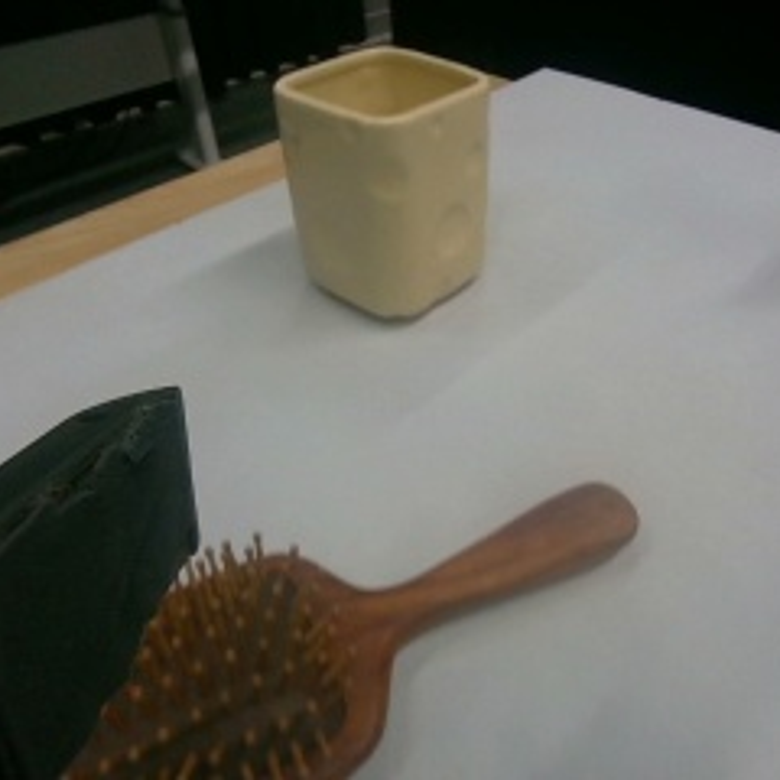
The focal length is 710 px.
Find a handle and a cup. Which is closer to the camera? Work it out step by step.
Handle: at (576, 528), depth ≈ 25.7 cm
Cup: at (391, 216), depth ≈ 32.7 cm
Comparison: 25.7 < 32.7
Closer: handle
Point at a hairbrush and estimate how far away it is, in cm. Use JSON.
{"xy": [251, 700], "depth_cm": 20.2}
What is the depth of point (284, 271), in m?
0.41
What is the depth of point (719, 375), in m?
0.35
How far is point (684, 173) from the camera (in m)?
0.52
